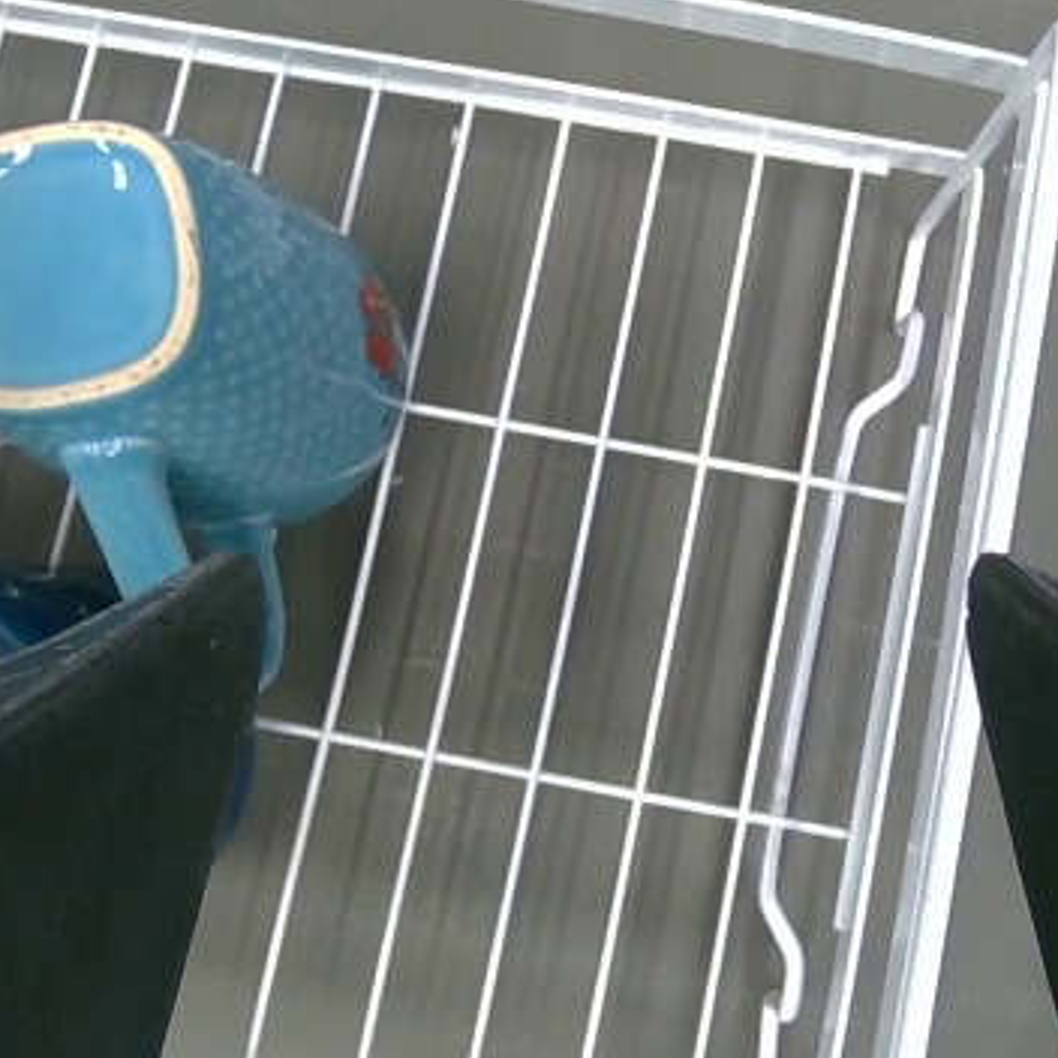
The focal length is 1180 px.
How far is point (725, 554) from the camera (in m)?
0.339
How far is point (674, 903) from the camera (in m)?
0.324
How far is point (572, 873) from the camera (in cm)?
32.5
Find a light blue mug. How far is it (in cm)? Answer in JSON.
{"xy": [163, 335], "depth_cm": 19.9}
